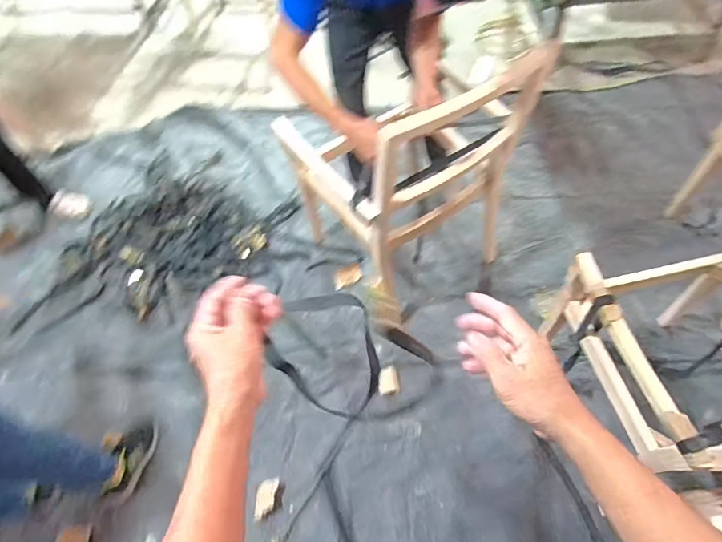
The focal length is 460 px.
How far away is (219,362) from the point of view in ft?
1.494

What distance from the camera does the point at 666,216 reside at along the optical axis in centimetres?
176.9

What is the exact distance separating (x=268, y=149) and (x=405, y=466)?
1.521 metres

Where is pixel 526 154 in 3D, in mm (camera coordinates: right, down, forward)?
(724, -507, 1958)

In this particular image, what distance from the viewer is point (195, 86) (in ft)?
8.104

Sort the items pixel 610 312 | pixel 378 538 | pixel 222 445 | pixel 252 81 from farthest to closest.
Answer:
pixel 252 81 → pixel 378 538 → pixel 610 312 → pixel 222 445

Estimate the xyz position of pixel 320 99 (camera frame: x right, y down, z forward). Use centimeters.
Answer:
(-9.4, -41.0, 111.1)

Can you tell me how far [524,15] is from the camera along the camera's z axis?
2.397 metres

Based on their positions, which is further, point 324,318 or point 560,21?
point 560,21

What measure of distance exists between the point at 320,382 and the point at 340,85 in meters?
1.025

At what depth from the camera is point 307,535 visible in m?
1.315

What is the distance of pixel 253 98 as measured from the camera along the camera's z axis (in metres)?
2.388

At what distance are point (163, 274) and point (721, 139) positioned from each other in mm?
2051

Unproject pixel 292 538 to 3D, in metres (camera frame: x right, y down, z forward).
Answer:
(-0.192, 0.764, 1.318)

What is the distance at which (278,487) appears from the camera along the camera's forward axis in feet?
4.535

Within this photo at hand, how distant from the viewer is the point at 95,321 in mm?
1735

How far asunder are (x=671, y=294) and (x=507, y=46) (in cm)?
168.4

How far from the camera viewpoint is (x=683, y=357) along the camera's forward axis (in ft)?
4.870

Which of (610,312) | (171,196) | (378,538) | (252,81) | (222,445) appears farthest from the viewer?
(252,81)

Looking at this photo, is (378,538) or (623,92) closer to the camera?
(378,538)

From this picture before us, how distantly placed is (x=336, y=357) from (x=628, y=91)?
172.2 cm

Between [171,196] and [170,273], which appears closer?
[170,273]

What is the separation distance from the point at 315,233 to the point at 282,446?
30.26 inches
